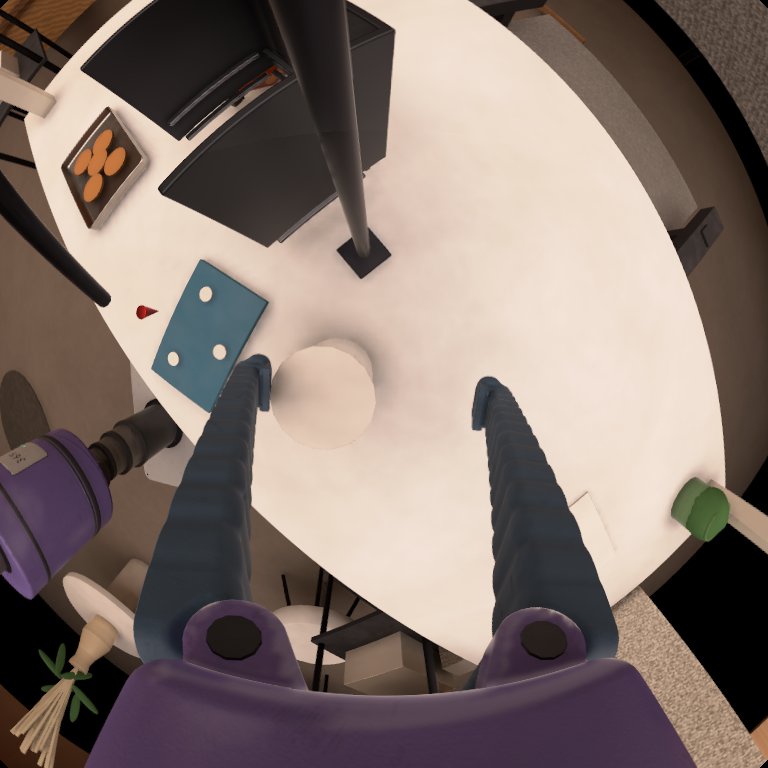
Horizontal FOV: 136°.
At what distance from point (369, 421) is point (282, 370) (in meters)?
0.09

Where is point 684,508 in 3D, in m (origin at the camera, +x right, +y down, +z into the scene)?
(0.673, 0.279, 0.464)

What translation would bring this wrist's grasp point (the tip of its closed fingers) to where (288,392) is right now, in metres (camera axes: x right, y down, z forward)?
(-0.077, 0.003, -0.016)

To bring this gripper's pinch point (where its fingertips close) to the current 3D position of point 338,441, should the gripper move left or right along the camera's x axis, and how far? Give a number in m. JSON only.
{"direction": "left", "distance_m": 0.033}

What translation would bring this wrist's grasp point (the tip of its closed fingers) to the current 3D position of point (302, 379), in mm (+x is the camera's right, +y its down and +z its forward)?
(-63, -9, -19)

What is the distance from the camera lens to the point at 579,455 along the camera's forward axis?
45.6 cm

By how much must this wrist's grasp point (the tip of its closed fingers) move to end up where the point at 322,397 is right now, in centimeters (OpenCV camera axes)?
(-4.5, 0.7, -1.5)

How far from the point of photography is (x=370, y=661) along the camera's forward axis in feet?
2.31

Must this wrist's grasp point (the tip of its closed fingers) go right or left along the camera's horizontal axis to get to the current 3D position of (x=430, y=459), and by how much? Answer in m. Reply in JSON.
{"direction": "right", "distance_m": 0.076}

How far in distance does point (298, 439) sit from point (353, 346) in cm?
12.7

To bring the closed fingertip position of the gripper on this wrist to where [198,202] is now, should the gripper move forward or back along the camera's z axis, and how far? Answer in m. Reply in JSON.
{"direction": "back", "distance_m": 0.148}

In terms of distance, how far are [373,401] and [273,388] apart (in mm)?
93

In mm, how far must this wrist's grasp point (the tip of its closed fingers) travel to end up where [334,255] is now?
191

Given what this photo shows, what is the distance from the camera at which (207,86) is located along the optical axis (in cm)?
21.3

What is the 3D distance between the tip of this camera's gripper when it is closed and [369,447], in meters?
0.16

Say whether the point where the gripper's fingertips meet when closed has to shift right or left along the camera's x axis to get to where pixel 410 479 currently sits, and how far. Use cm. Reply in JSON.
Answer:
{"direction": "right", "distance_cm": 4.8}

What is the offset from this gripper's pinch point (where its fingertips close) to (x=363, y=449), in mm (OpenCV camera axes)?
(-18, 86, 138)

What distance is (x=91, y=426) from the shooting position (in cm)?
126.2

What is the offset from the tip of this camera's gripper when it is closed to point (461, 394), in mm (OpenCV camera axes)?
(114, 9, 124)

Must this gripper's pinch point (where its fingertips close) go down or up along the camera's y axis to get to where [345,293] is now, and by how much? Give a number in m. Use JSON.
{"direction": "up", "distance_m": 0.118}
